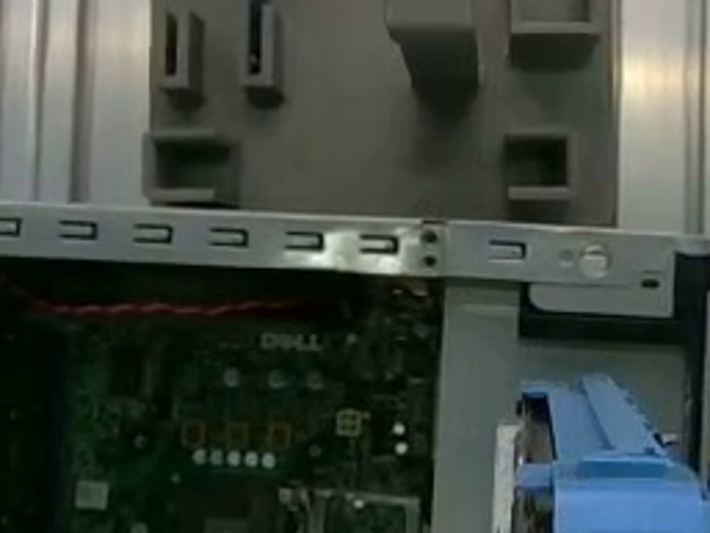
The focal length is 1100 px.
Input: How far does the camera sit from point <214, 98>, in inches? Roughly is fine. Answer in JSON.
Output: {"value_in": 20}
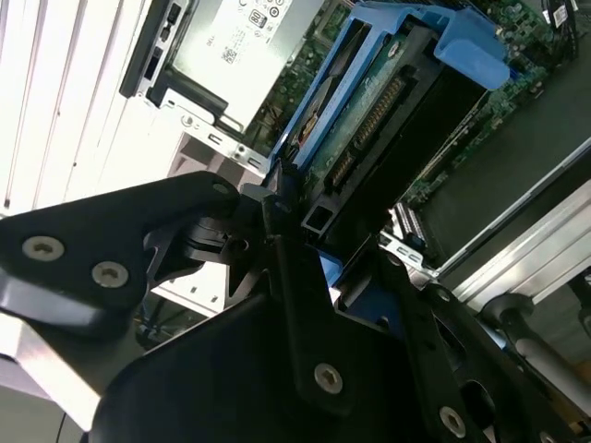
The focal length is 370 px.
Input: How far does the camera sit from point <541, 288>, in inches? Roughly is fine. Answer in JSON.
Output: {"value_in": 23}
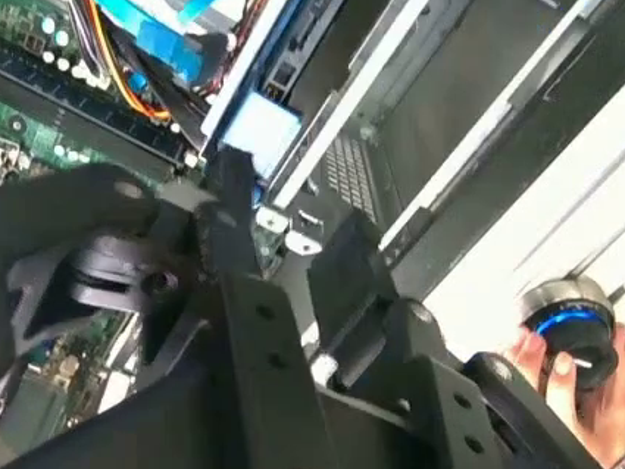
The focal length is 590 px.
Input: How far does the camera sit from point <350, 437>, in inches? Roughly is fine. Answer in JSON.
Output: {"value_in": 3}
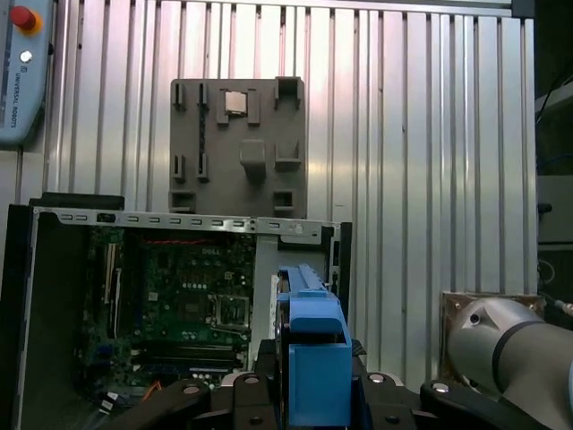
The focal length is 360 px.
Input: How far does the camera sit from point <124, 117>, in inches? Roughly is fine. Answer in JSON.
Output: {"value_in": 22}
